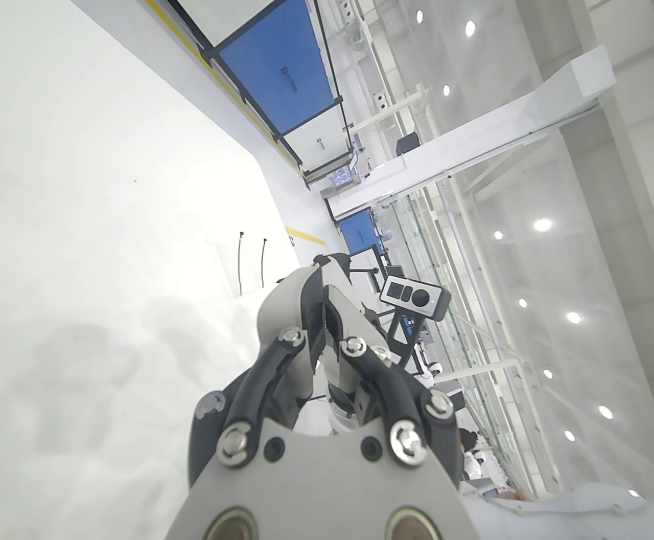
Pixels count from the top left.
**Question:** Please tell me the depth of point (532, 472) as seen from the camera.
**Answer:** ~14 feet

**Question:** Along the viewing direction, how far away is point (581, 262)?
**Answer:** ~8 feet

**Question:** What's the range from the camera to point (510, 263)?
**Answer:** ~12 feet

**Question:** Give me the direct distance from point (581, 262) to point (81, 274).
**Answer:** ~13 feet

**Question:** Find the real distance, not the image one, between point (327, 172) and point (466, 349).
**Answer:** ~14 feet

